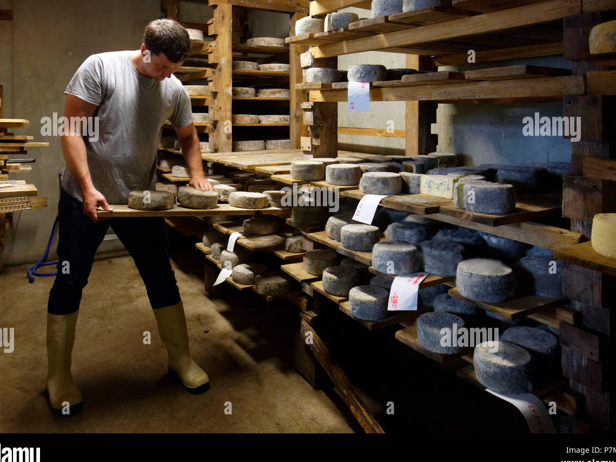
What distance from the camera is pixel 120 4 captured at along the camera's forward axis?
704 cm

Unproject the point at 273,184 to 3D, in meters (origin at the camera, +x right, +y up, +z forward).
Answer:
(-0.28, 0.38, 4.37)

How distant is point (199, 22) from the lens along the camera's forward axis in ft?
24.8

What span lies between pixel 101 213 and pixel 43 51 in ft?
16.3

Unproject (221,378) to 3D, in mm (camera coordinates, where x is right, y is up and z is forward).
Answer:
(-587, -1004, 3643)

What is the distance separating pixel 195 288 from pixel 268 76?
2.46 metres

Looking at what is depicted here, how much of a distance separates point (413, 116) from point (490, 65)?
0.62 m

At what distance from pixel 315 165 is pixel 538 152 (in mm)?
1375

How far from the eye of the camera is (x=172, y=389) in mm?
3527

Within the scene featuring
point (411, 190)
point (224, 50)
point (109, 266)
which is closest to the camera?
point (411, 190)

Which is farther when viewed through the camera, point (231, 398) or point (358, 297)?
point (231, 398)

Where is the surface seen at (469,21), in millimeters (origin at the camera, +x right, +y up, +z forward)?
(726, 942, 2388)

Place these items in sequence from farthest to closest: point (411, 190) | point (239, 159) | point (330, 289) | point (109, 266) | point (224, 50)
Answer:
point (109, 266) → point (224, 50) → point (239, 159) → point (330, 289) → point (411, 190)

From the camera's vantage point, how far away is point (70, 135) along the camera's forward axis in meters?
2.88

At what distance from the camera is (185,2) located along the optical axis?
24.4 ft

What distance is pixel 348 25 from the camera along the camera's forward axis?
3.01 m

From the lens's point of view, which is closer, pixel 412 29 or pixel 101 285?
pixel 412 29

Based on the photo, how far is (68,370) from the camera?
334 cm

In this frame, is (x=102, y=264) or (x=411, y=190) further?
(x=102, y=264)

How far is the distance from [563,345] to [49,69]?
6818 millimetres

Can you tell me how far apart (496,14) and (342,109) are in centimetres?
338

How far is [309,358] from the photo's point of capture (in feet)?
11.5

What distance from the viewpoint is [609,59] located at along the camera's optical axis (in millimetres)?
1715
